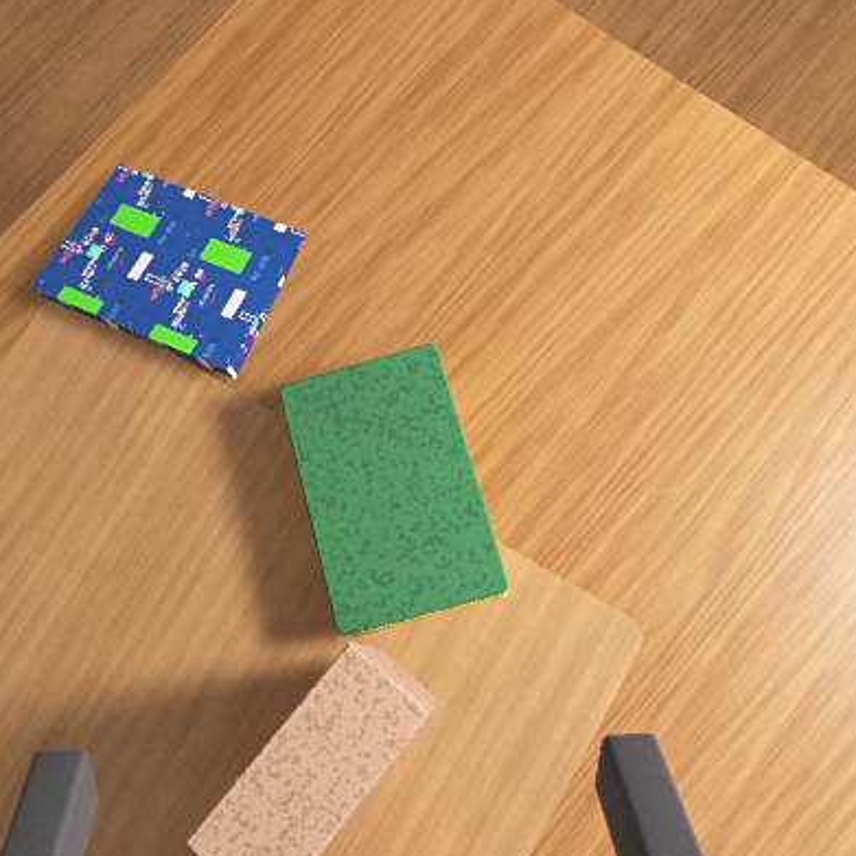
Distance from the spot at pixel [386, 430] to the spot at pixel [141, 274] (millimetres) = 156
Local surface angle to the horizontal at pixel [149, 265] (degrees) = 10
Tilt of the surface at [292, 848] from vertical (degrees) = 90
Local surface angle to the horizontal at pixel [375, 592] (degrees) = 0
